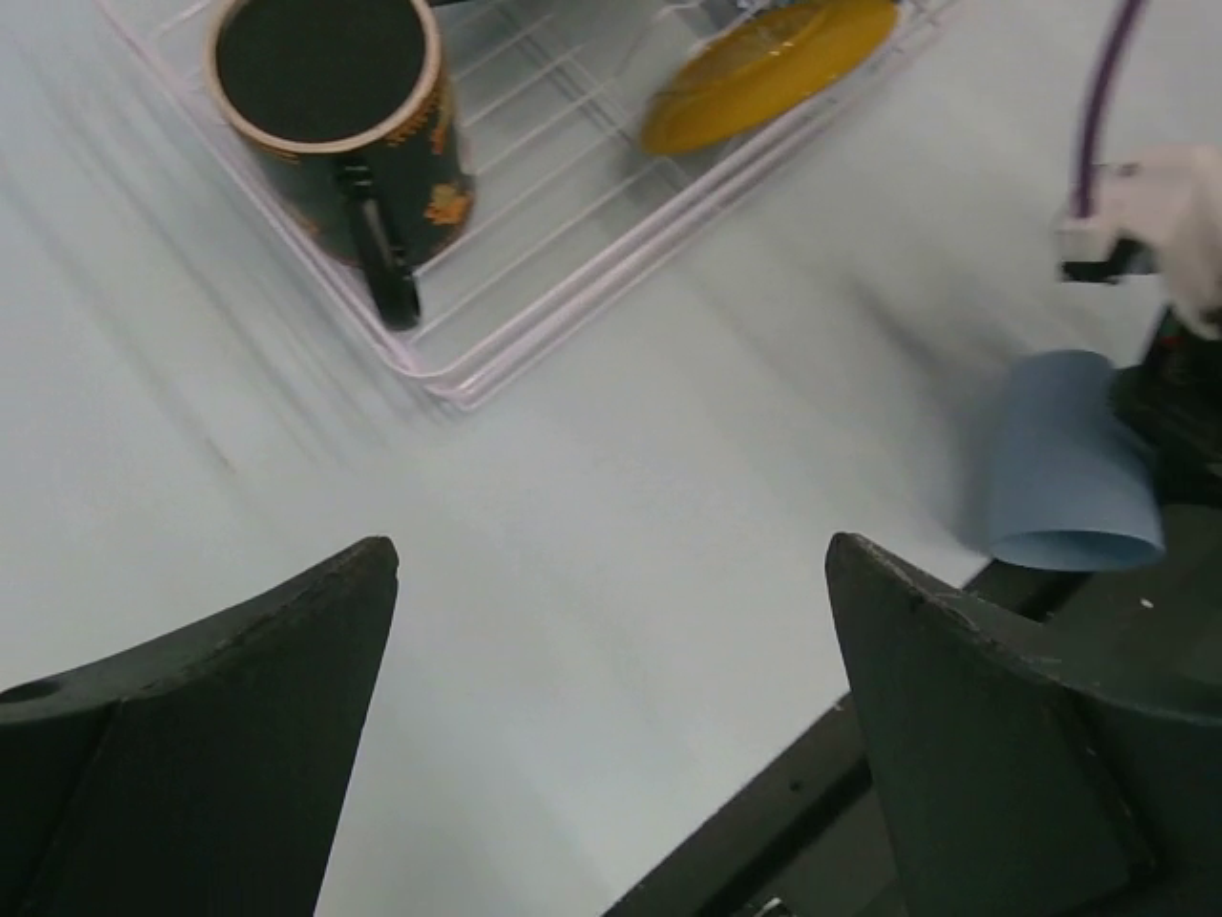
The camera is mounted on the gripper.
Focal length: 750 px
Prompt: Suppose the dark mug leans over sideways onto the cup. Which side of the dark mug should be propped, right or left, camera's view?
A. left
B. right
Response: B

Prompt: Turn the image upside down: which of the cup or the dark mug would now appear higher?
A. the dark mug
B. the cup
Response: B

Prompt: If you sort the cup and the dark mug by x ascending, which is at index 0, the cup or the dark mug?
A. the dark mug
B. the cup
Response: A

